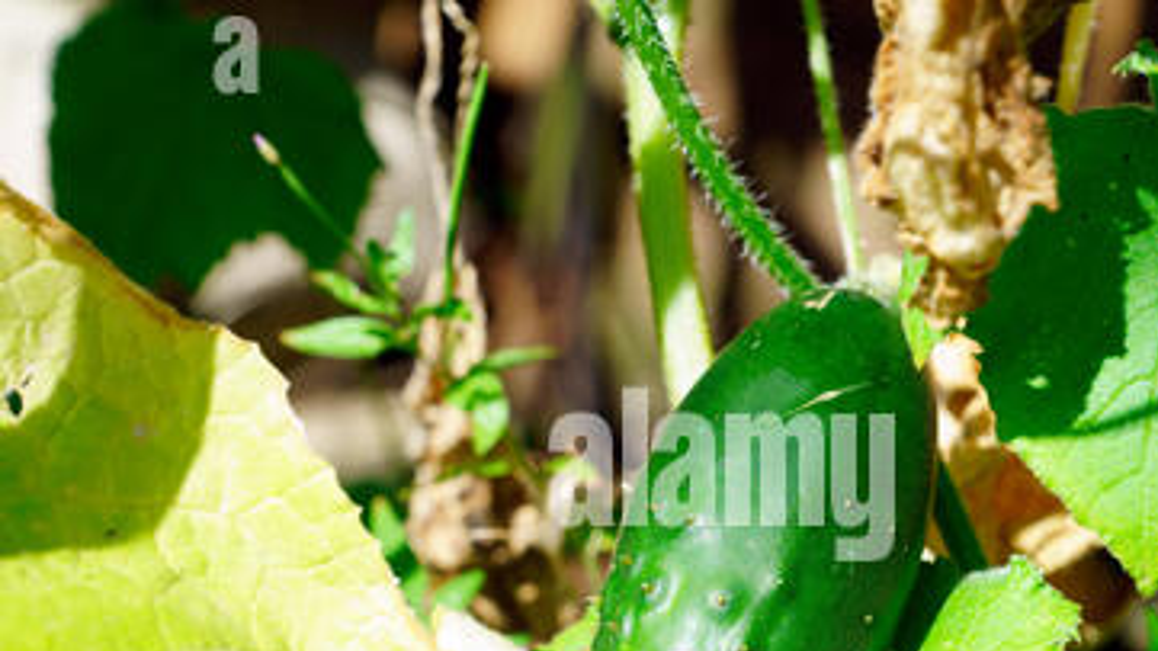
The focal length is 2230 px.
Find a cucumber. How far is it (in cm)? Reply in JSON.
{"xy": [761, 578], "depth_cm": 37.6}
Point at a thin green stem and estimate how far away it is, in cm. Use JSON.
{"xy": [460, 181], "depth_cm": 46.4}
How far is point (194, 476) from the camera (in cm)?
36.5
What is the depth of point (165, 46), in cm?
59.3
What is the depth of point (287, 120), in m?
0.59
